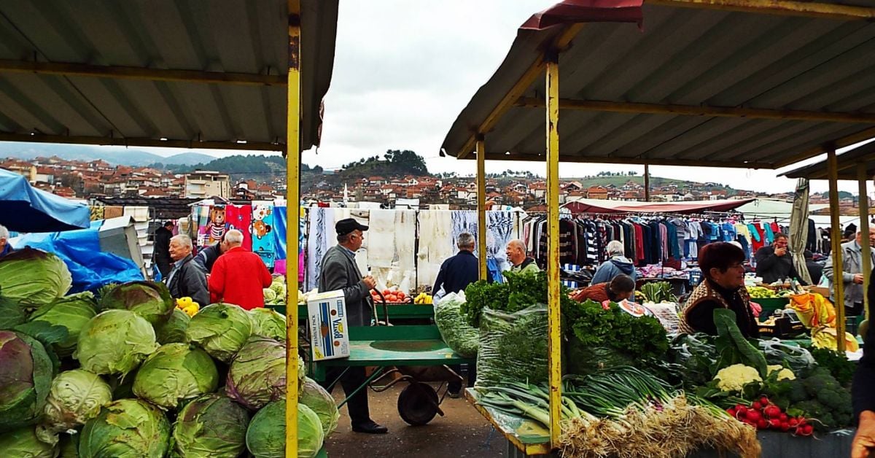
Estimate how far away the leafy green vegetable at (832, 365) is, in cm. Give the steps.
Opposite edges: (808, 349), (853, 375)
Physical span ≈ 34.7 cm
Span in pixels = √((853 - 808)² + (375 - 349)²) = 52 px
Focal length ≈ 570 px
Distance from the camera = focal length × physical span / span in pixels = 570 × 34.7 / 52 = 380.4 cm
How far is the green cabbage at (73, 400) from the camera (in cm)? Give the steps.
Opposite edges: (46, 400), (111, 400)
Physical span ≈ 29.9 cm
Span in pixels = 111 - 46 = 65 px
Distance from the camera = focal length × physical span / span in pixels = 570 × 29.9 / 65 = 262.2 cm
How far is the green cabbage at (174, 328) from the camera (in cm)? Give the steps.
Opposite edges: (175, 308), (175, 342)
Physical span ≈ 19.6 cm
Span in pixels = 342 - 308 = 34 px
Distance from the camera = focal length × physical span / span in pixels = 570 × 19.6 / 34 = 328.6 cm
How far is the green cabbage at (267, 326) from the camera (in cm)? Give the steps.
Opposite edges: (252, 323), (286, 323)
Physical span ≈ 20.7 cm
Span in pixels = 286 - 252 = 34 px
Distance from the camera = focal length × physical span / span in pixels = 570 × 20.7 / 34 = 347.0 cm
